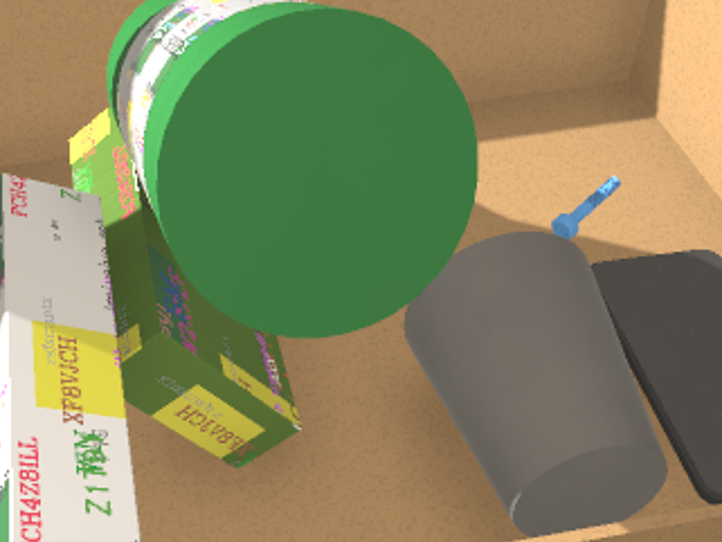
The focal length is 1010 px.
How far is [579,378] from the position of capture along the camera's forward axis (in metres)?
0.410

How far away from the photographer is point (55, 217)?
1.364 ft

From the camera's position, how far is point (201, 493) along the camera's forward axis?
456 mm

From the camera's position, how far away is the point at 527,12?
659 mm

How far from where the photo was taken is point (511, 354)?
1.383 ft

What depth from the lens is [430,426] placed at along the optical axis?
49.2cm

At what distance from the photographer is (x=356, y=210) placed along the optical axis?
277 millimetres

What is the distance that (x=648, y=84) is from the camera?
0.691m
